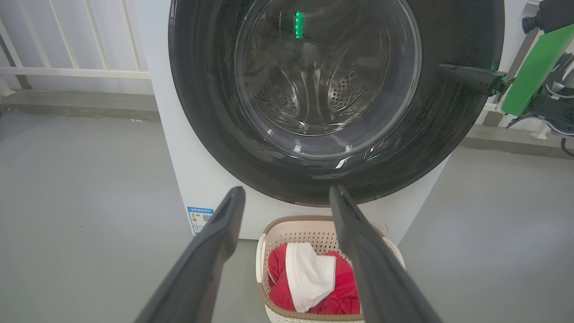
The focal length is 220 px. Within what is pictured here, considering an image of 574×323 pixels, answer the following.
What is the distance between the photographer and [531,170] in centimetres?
116.9

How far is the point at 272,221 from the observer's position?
551mm

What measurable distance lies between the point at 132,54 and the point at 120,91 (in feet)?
1.115

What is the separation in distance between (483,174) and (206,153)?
4.449 feet

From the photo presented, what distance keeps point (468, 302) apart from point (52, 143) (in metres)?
1.862

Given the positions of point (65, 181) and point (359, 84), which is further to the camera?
point (65, 181)

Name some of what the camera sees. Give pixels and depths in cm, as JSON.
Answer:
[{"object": "washing machine door", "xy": [202, 111], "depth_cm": 39.6}, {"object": "white railing", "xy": [67, 71], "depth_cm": 130.7}]

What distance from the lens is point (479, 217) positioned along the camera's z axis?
0.835m

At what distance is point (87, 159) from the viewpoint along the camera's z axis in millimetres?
989

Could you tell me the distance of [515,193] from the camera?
979 millimetres

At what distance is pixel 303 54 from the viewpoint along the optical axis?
1.299ft

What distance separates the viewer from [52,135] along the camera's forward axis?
1.156 metres

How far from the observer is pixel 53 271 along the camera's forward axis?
54.9 cm

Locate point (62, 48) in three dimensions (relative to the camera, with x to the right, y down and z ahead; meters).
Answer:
(-1.365, -0.762, 1.237)

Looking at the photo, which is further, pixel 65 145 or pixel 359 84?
pixel 65 145

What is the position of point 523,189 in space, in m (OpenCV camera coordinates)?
(1.154, 0.076, 1.014)

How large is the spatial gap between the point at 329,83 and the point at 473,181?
1061 millimetres

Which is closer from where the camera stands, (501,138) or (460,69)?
(460,69)
